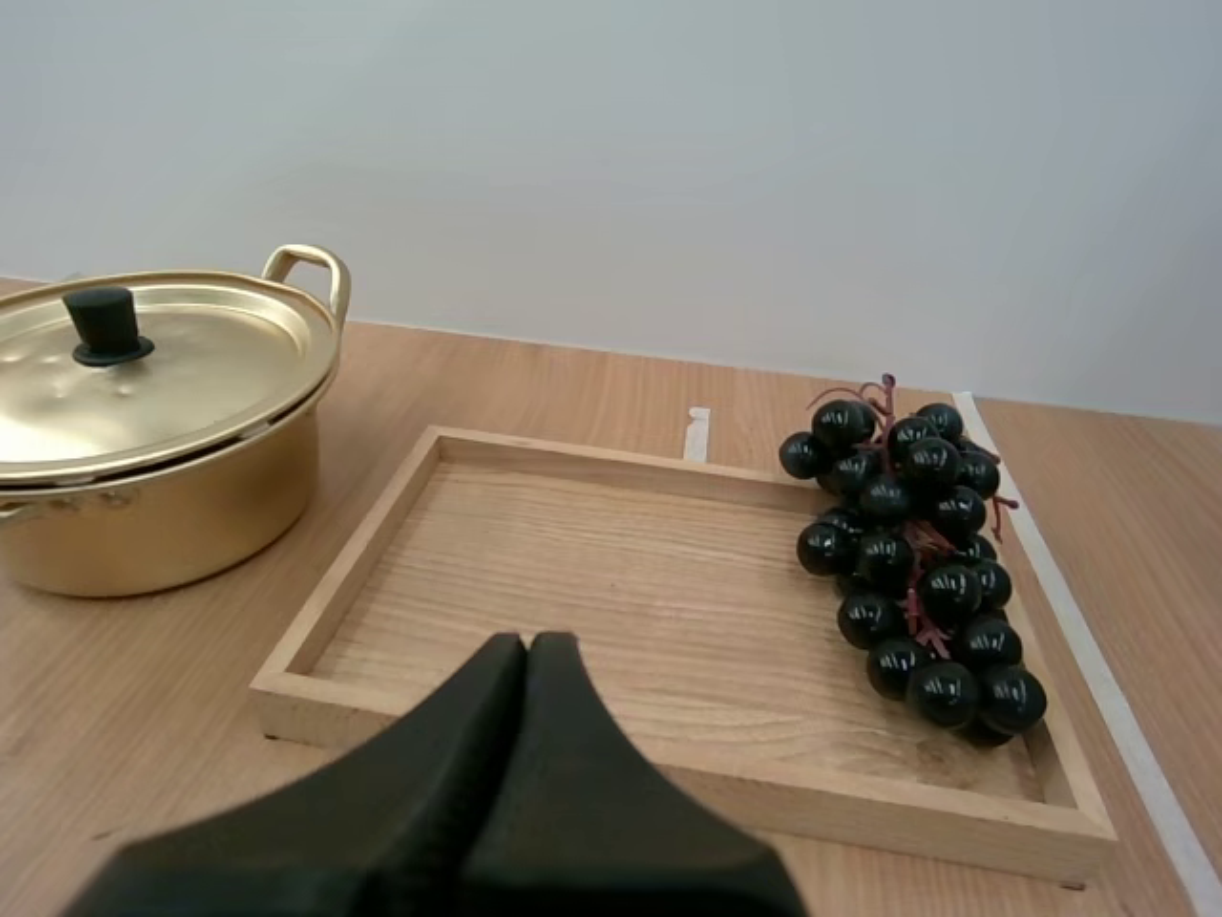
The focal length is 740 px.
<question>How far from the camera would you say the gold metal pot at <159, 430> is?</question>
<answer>259 mm</answer>
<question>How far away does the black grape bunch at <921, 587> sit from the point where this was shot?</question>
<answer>262 mm</answer>
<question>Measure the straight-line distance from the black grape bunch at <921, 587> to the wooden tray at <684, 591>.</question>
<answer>89 mm</answer>
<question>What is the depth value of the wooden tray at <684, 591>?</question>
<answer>298 mm</answer>
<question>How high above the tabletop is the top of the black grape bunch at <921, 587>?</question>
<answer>70 mm</answer>
